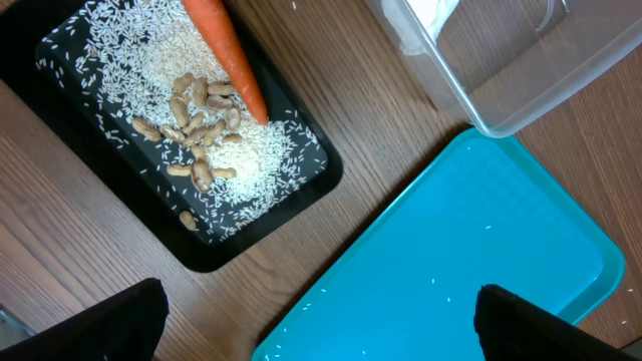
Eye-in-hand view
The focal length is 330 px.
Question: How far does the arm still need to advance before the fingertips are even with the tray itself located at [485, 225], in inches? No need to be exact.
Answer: 10 inches.

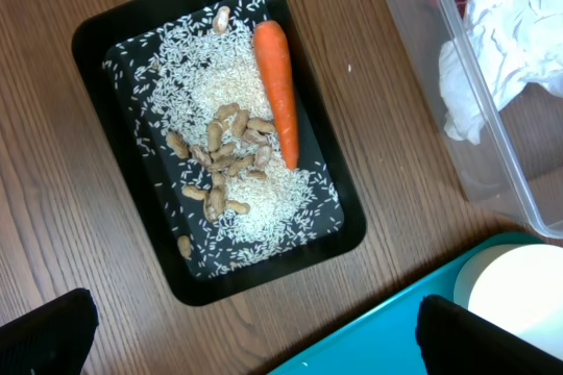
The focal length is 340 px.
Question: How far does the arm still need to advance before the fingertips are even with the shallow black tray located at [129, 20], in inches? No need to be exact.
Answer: 11 inches.

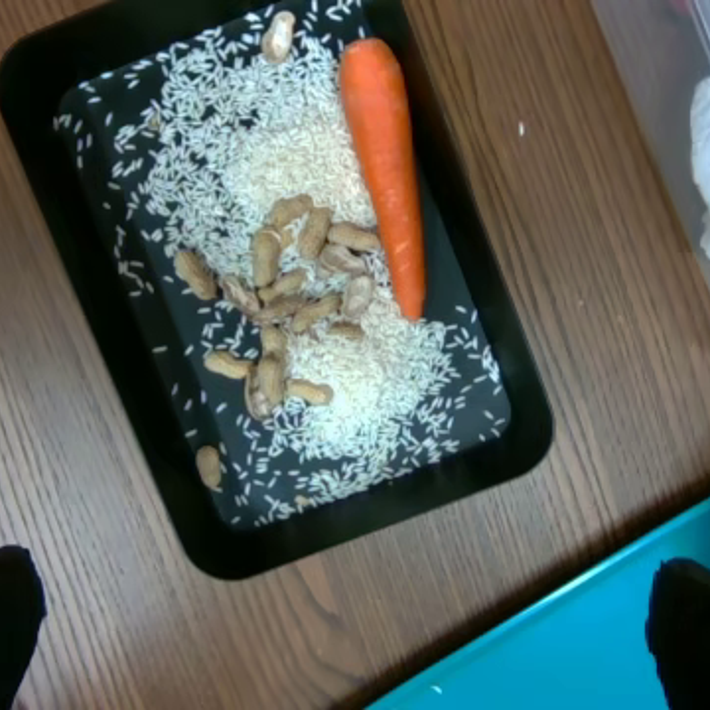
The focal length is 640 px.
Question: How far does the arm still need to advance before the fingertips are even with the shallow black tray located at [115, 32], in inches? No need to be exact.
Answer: 11 inches.

